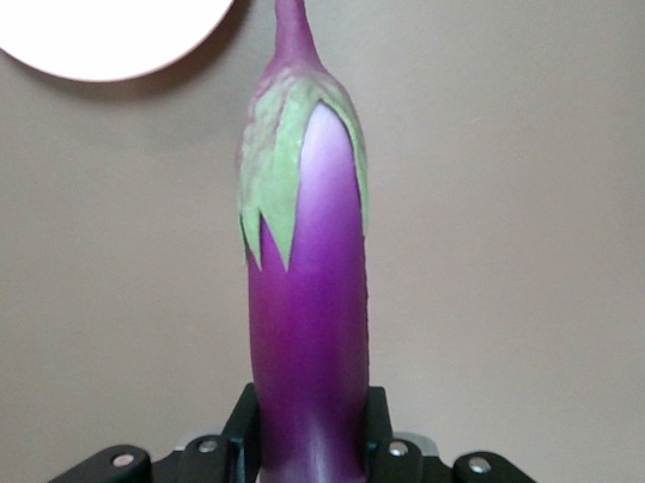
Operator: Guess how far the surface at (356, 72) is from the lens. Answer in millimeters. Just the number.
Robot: 325
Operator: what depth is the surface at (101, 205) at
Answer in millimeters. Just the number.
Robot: 328
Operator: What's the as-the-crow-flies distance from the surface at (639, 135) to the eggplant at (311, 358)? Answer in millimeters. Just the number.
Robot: 321
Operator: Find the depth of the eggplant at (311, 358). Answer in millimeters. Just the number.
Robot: 130
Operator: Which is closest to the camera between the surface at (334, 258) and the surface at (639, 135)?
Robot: surface at (334, 258)
